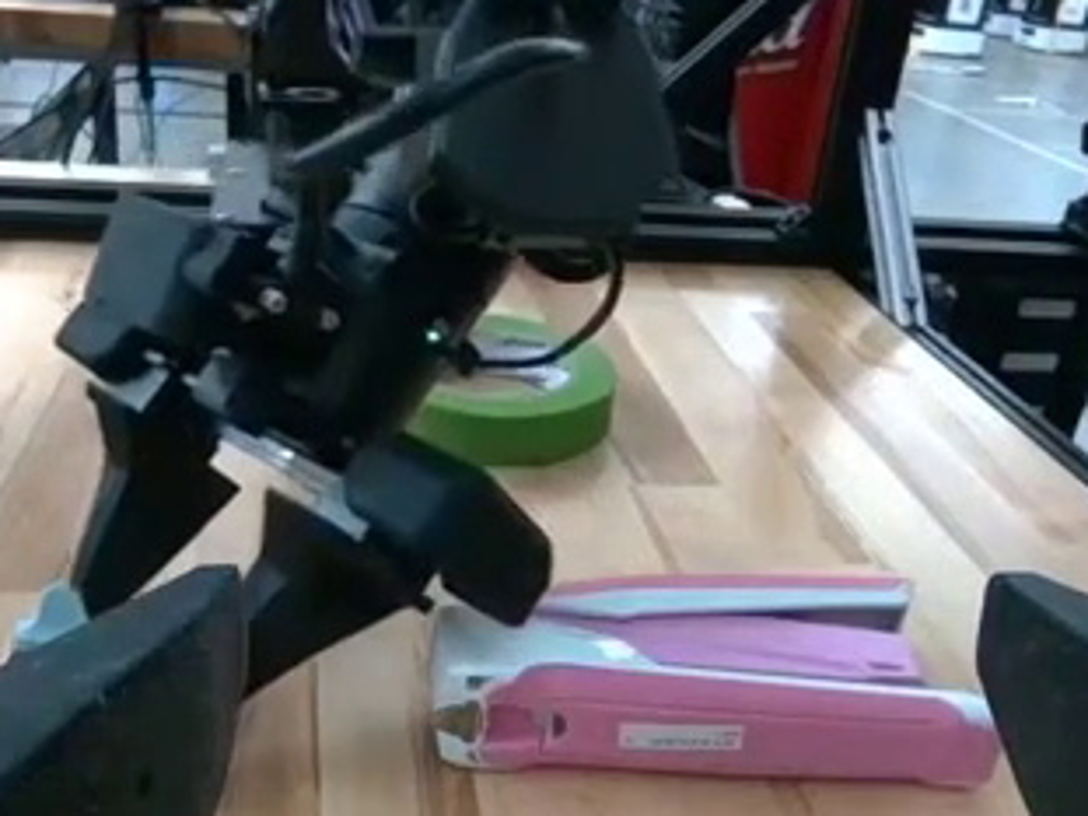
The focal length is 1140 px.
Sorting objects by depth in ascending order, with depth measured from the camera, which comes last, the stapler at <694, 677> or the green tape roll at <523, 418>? the green tape roll
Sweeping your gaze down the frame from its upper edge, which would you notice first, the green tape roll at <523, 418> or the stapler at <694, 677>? the green tape roll
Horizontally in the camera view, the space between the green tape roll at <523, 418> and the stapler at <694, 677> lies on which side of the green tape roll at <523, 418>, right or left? right
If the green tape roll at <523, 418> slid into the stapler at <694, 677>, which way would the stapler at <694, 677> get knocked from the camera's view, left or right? right
